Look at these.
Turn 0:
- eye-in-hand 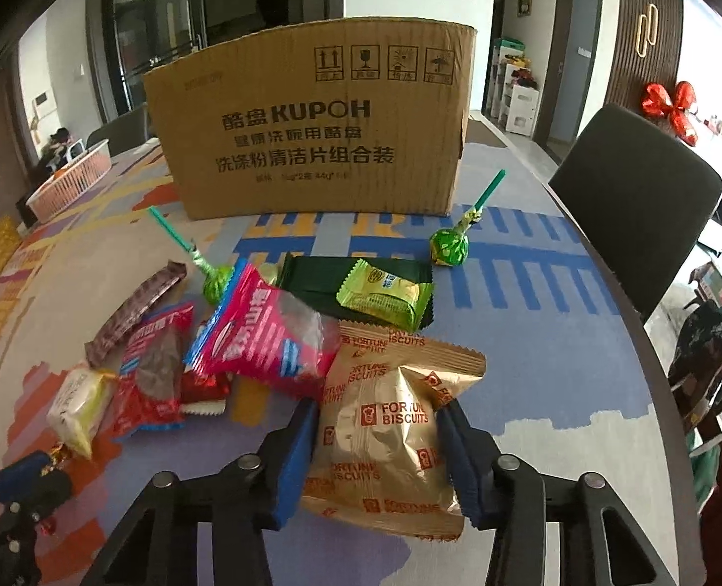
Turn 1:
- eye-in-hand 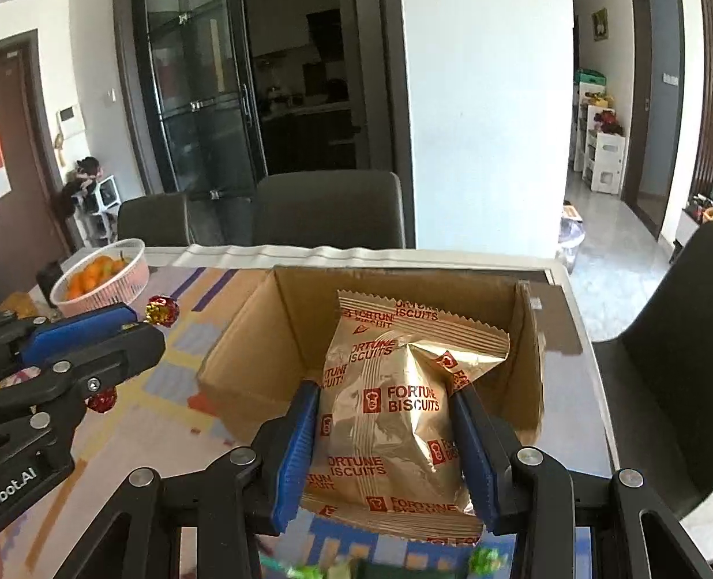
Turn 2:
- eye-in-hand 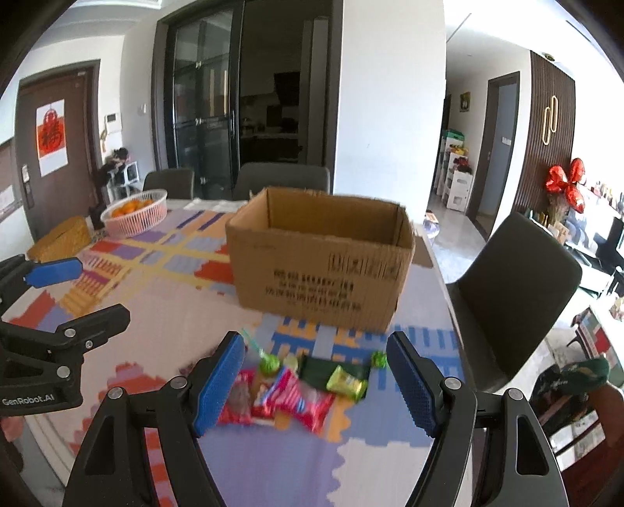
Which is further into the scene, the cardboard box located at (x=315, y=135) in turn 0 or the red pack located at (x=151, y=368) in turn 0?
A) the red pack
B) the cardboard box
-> B)
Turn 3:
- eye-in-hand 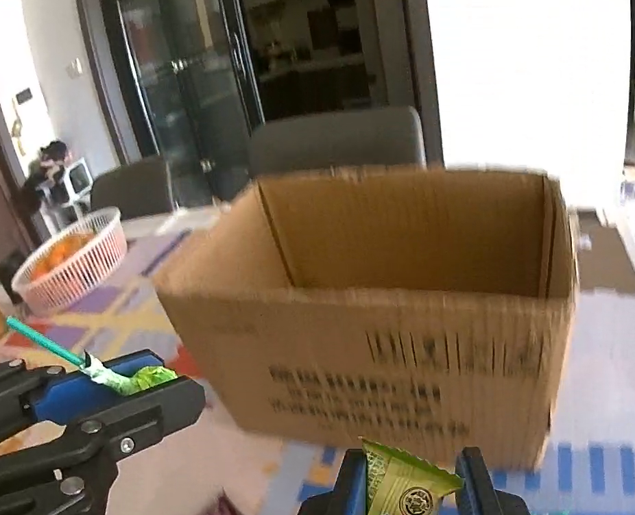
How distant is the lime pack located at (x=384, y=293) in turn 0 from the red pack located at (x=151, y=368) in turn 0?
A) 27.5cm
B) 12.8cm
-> B)
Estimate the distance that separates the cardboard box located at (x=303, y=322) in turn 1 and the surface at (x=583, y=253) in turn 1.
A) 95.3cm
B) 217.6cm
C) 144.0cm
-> B)
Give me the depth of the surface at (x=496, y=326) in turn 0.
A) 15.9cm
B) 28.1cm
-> A)
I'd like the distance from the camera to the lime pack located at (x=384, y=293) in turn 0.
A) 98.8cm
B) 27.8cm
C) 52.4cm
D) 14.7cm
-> D)
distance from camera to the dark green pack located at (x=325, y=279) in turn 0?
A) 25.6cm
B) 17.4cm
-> B)
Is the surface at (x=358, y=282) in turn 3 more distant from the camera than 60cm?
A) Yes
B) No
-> B)
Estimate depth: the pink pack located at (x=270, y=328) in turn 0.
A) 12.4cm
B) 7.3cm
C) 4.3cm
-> A)
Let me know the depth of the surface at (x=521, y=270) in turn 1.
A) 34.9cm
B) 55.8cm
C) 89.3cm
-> B)
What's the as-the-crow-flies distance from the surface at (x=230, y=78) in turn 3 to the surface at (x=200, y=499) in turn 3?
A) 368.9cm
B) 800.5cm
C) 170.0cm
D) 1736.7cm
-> C)
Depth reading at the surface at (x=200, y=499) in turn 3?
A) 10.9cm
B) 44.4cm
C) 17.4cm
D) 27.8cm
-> D)
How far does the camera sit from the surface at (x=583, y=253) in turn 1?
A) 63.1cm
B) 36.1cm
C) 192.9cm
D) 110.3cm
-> C)
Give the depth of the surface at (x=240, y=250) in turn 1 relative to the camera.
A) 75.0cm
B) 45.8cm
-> A)
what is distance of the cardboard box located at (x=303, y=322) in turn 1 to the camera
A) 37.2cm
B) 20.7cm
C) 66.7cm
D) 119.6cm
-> A)
